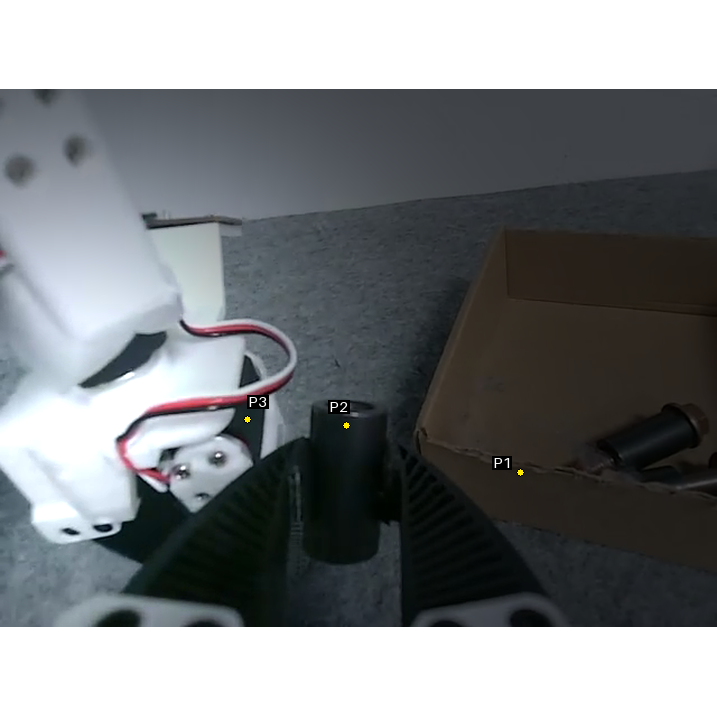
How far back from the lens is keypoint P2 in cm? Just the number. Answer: 11.8
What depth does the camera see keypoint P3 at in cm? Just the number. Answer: 15.5
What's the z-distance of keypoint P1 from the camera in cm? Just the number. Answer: 18.0
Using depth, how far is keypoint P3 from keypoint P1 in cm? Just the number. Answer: 9.7
